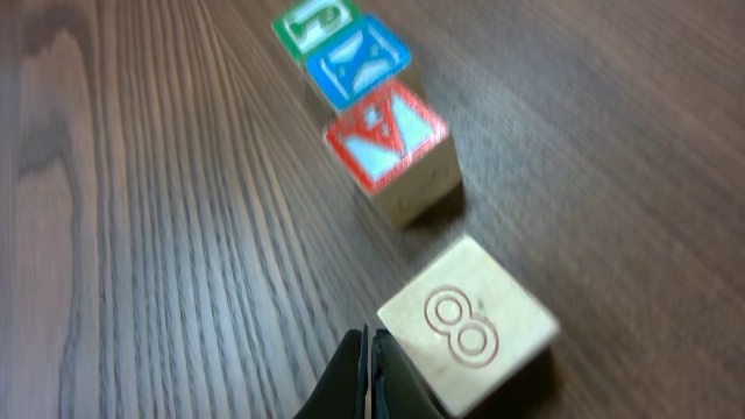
Operator: Identify the one closer to the camera: the red-faced cube at <389, 139> or the green-faced cube at <317, 18>.
Robot: The red-faced cube.
Operator: Grasp planning: width of the red-faced cube at <389, 139>?
Robot: 1 inch.
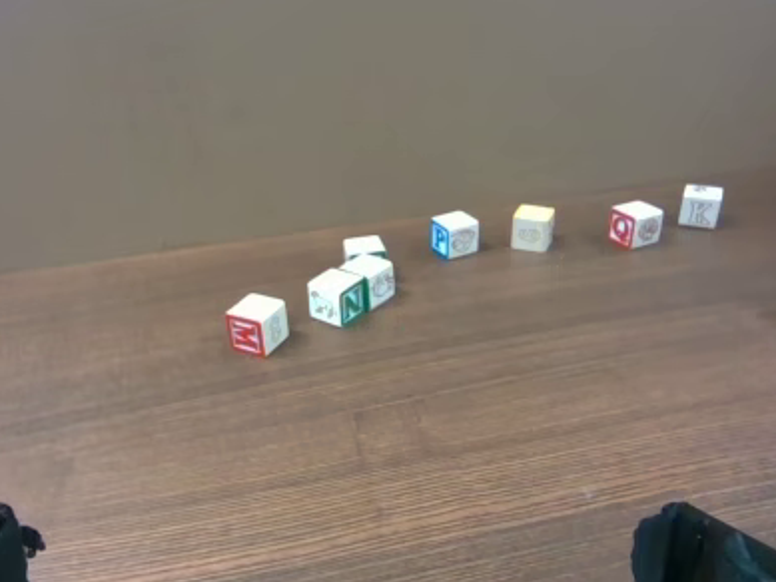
Operator: Identify the one closer to the camera: the red-faced cube at <635, 220> or the green-faced cube at <338, 299>.
Robot: The green-faced cube.
